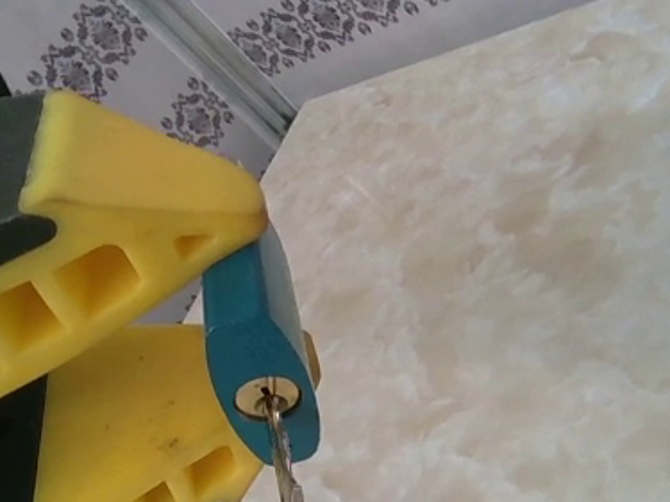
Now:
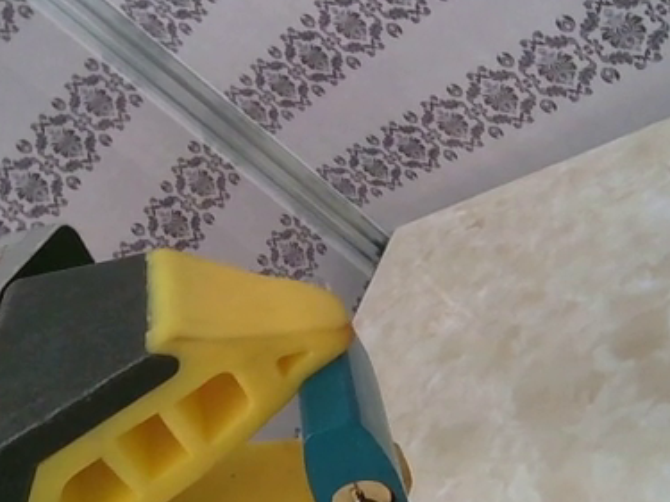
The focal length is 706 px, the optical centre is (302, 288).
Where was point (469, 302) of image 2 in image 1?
[369, 177]
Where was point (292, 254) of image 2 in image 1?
[197, 120]
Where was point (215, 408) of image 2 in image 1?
moved
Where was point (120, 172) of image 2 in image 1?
[16, 13]
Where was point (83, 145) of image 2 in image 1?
out of view
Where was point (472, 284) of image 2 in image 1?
[374, 160]
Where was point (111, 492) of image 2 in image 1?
moved
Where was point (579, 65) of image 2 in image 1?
out of view
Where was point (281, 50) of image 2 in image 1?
out of view
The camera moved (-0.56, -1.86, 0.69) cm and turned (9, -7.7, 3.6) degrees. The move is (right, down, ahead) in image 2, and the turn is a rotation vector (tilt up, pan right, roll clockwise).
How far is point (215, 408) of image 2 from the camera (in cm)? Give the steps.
Same point in image 1: it moved, so can't triangulate
Depth: about 11.8 cm
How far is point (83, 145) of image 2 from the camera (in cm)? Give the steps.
Same point in image 1: out of view, so can't triangulate
Depth: about 71.1 cm
